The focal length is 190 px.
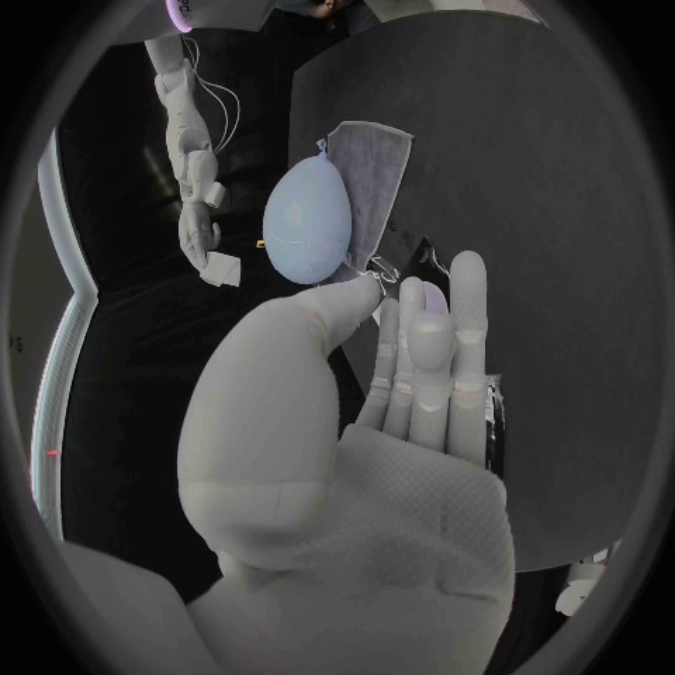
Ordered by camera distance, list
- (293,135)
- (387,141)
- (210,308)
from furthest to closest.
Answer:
1. (210,308)
2. (293,135)
3. (387,141)

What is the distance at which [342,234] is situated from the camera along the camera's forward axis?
31.3 centimetres

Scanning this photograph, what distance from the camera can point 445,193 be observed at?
185mm

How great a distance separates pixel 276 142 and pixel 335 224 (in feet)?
3.244

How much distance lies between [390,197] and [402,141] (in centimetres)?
7.3

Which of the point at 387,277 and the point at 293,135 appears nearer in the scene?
the point at 387,277

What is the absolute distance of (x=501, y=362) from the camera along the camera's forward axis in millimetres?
171

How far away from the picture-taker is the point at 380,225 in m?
0.293

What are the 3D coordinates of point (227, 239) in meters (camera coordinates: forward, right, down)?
(1.072, -0.749, -0.526)

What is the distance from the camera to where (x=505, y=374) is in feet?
0.551

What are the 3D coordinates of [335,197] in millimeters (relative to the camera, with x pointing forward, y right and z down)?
(286, -8, -189)

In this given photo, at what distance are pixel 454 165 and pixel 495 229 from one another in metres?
0.078

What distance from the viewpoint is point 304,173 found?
10.44 inches

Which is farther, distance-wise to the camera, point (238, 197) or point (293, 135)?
point (238, 197)

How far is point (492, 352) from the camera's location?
17.9cm

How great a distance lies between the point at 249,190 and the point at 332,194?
1.024 m

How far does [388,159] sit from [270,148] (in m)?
1.013

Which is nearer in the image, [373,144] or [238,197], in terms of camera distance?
[373,144]

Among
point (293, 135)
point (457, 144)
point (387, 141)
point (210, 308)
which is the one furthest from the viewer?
point (210, 308)

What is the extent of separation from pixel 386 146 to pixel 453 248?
6.73 inches

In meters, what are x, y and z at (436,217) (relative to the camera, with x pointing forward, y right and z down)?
(0.206, 0.122, -0.124)

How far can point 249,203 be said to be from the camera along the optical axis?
1.010 meters

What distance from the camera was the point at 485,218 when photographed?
0.500 ft
